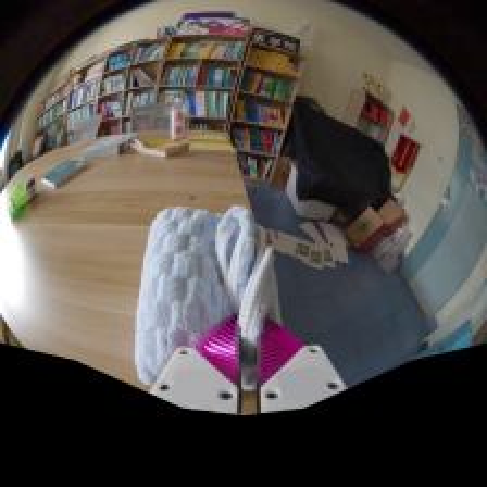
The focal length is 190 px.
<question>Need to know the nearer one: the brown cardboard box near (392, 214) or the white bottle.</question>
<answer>white bottle</answer>
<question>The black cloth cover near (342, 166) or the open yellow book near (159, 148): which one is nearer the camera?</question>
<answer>open yellow book</answer>
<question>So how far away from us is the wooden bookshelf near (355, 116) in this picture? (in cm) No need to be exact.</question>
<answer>163</answer>
